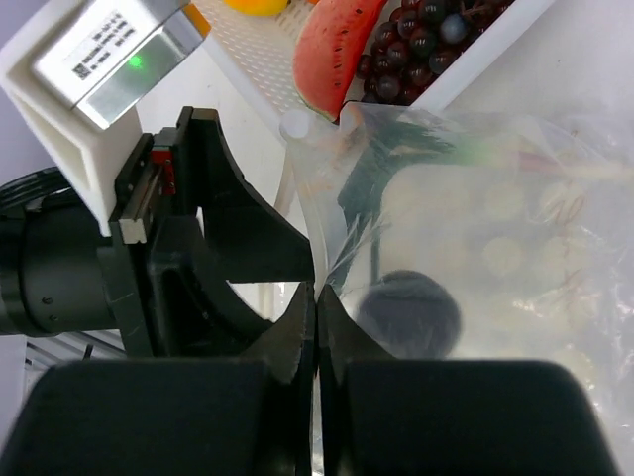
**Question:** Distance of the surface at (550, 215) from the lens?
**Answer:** 291 millimetres.

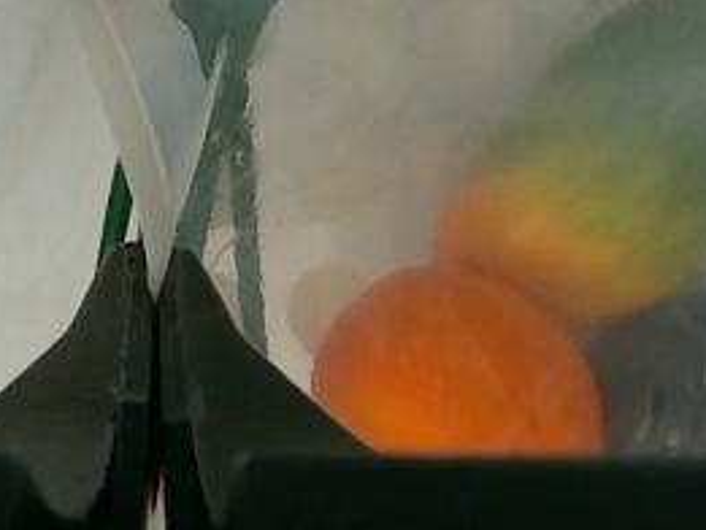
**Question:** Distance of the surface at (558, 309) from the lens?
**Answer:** 307 millimetres.

